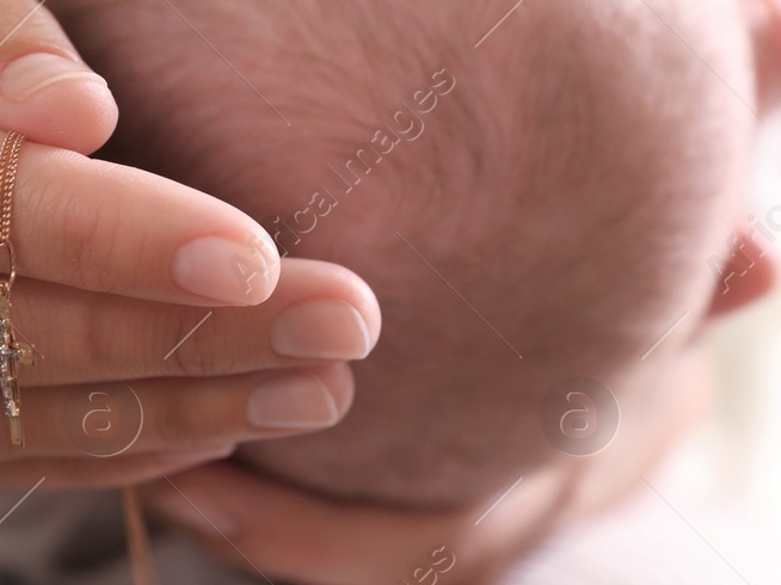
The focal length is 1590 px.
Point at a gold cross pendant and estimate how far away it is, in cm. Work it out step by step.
Location: (10, 363)
Endpoints: (4, 293), (19, 448)
Apparent span = sqrt((19 - 4)**2 + (448 - 293)**2) = 156 px
Real span ~ 2.0 cm
Distance from the camera = focal length * real span / apparent span = 1590 * 2.0 / 156 = 20.4 cm
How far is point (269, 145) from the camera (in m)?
0.226
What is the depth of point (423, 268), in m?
0.231
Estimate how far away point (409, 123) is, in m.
0.225
